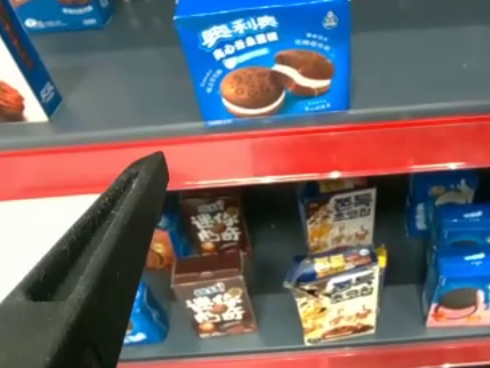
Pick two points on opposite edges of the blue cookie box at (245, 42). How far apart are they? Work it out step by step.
Actual size ~ 10.4 cm
Edges: (182, 48), (350, 34)
Apparent size = sqrt((350 - 182)**2 + (48 - 34)**2) = 169 px
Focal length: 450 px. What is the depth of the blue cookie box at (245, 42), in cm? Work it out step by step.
Distance from the camera = focal length * actual size / apparent size = 450 * 10.4 / 169 = 27.7 cm
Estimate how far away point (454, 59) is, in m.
0.363
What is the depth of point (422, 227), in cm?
71.6
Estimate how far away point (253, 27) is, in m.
0.268
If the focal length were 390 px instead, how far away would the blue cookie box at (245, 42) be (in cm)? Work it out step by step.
Distance from the camera = focal length * actual size / apparent size = 390 * 10.4 / 169 = 24.0 cm
